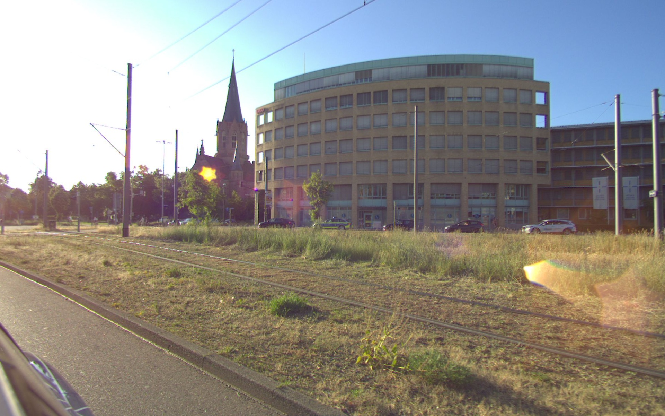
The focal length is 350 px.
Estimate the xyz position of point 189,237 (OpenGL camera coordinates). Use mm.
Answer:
(-7299, -1612, -18338)

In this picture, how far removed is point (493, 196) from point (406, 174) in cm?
1338

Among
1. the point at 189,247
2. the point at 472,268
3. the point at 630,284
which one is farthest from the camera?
the point at 189,247

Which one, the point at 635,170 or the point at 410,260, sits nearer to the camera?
the point at 410,260

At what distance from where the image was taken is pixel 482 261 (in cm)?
940

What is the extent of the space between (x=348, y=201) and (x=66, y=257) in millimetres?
45635

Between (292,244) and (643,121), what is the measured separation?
209 feet

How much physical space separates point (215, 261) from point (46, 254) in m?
6.82

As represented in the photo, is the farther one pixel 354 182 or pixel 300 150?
pixel 300 150

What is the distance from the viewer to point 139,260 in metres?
10.9

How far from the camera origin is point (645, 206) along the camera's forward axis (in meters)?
45.1

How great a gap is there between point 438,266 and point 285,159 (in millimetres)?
53216

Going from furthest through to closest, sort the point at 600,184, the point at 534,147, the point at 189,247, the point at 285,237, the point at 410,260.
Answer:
the point at 534,147 > the point at 600,184 > the point at 189,247 > the point at 285,237 > the point at 410,260

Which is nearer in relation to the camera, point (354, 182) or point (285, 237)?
point (285, 237)

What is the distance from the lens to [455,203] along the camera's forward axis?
5176 centimetres

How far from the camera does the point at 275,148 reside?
62317 millimetres

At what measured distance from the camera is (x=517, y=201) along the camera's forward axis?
172 ft

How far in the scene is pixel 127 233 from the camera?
75.8 feet

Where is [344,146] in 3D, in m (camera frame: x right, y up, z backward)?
(2.66, 9.41, -55.22)

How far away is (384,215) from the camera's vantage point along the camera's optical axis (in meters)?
53.3

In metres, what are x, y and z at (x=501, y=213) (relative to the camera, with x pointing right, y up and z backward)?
(25.72, -0.88, -51.14)

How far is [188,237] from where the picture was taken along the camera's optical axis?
1878 cm

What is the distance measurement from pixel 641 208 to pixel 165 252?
182ft
